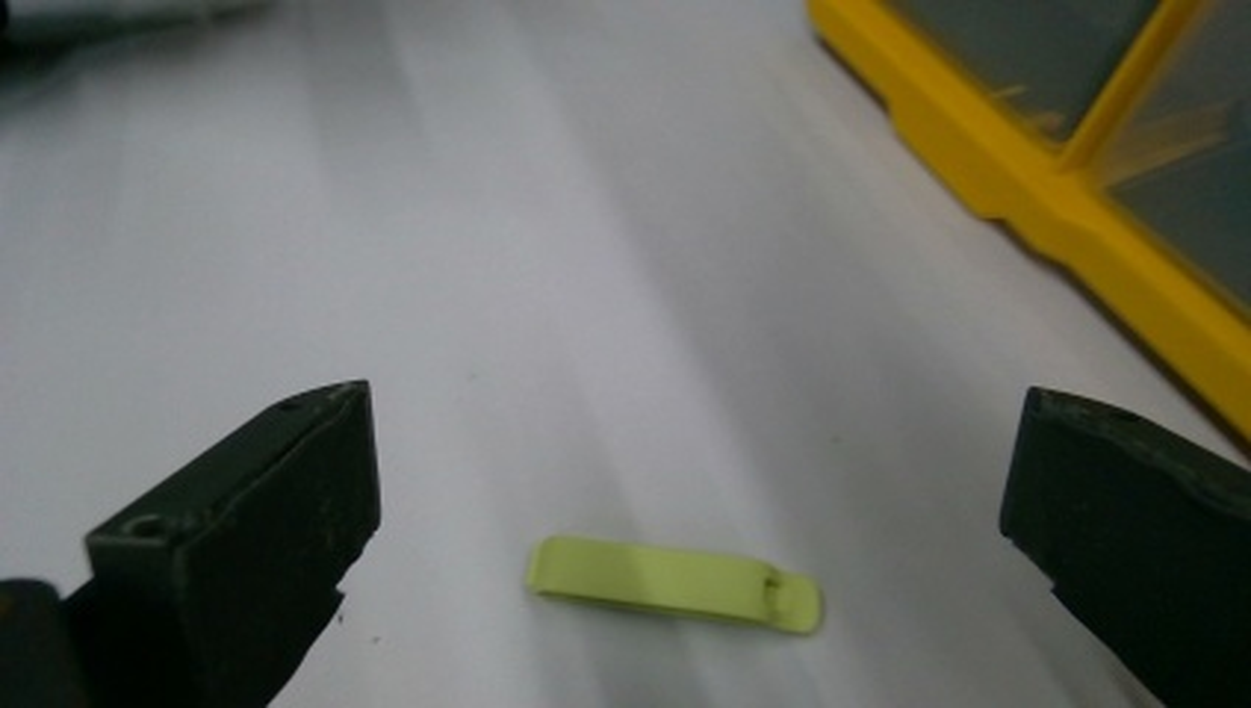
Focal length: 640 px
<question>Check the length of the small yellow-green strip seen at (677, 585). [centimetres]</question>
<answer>about 6.8 cm</answer>
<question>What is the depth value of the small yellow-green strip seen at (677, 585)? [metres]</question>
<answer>about 0.146 m</answer>
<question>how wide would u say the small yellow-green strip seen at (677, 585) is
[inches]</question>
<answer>about 0.5 in</answer>
